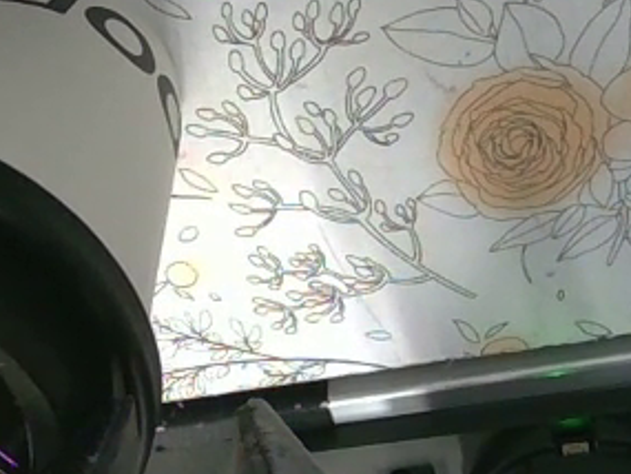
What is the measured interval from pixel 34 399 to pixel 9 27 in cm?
9.0

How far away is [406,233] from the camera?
26.0 cm

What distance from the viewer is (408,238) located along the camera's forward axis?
0.853ft

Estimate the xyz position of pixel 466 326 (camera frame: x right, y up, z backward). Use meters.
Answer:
(0.041, -0.025, -0.275)

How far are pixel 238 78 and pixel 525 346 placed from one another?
111mm

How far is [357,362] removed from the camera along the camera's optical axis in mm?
284

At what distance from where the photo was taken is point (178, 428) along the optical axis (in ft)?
0.989

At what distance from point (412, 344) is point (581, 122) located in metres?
0.078

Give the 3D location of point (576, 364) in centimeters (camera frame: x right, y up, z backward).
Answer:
(7.2, -3.6, -27.9)

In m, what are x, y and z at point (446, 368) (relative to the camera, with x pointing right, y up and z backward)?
(0.037, -0.039, -0.284)

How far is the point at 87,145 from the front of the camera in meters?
0.156

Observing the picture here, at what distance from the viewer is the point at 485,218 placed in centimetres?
25.6

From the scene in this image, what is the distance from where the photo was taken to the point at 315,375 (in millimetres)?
287

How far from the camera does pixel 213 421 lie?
0.299 m

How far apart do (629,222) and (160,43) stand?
0.126m

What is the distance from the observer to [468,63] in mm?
234
